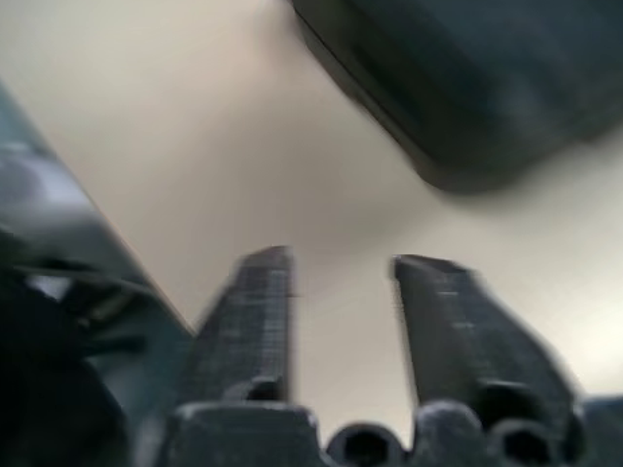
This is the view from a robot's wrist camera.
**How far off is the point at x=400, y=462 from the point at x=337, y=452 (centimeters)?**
0.8 centimetres

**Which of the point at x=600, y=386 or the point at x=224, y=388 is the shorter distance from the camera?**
The point at x=224, y=388

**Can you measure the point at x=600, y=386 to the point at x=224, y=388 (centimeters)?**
12.9 centimetres

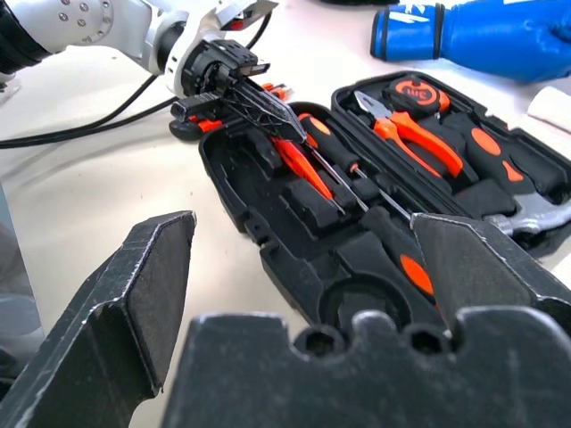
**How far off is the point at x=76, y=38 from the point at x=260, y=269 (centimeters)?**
22.2 centimetres

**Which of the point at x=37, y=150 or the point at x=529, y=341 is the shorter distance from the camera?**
The point at x=529, y=341

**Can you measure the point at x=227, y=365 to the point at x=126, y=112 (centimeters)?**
38.8 centimetres

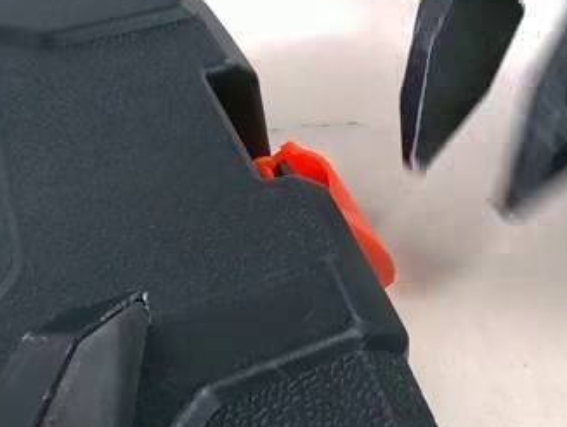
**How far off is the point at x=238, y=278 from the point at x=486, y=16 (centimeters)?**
9.7 centimetres

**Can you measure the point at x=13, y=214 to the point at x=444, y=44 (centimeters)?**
10.2 centimetres

